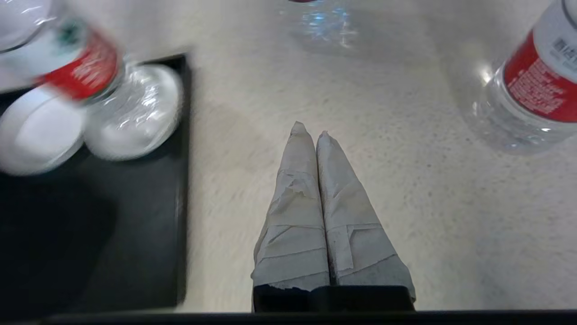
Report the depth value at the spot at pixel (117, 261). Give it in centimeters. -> Maybe 24.9 centimeters.
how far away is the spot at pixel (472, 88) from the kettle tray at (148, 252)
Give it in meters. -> Looks like 0.321 meters.
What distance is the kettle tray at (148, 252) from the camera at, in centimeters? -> About 24.9 centimeters from the camera.
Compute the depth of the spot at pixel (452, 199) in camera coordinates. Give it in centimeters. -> Depth: 23.1 centimeters.
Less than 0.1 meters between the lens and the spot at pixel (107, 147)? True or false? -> false
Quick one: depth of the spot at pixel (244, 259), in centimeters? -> Its depth is about 23.5 centimeters.
